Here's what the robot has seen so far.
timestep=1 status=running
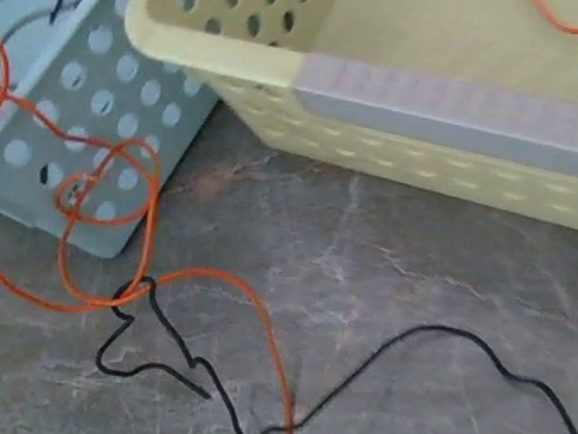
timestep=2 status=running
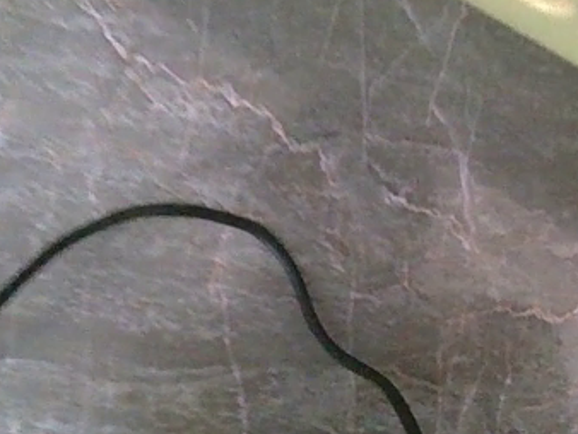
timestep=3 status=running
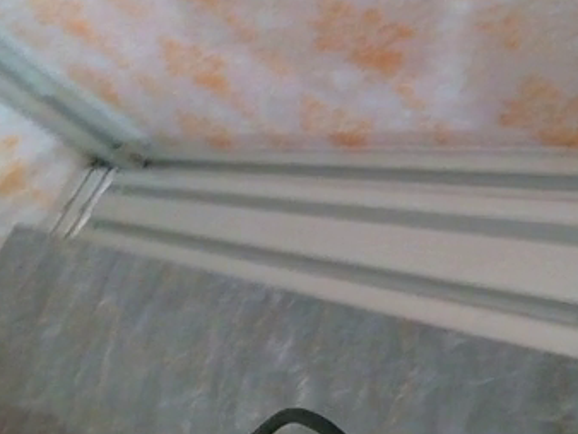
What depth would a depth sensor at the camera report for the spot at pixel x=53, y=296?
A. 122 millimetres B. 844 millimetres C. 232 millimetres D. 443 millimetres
D
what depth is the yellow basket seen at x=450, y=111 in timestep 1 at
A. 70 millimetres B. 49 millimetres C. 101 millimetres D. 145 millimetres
D
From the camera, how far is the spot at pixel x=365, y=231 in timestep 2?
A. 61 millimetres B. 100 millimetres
B
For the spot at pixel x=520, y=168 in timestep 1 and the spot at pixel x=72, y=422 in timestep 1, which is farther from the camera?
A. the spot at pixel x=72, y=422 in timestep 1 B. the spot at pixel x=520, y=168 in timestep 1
A
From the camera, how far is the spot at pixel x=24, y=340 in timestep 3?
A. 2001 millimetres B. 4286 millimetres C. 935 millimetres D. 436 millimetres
D
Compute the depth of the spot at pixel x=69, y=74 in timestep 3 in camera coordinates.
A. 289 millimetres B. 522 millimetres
B
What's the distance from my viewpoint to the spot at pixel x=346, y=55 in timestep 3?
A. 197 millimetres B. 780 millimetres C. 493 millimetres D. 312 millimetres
D
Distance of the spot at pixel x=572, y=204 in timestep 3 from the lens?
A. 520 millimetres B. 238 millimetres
B
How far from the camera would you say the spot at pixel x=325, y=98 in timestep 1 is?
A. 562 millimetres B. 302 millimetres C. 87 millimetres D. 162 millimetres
D
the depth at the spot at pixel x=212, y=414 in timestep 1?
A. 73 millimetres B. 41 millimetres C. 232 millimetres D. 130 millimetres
C
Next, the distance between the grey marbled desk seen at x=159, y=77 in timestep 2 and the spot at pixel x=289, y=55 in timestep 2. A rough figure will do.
19 millimetres
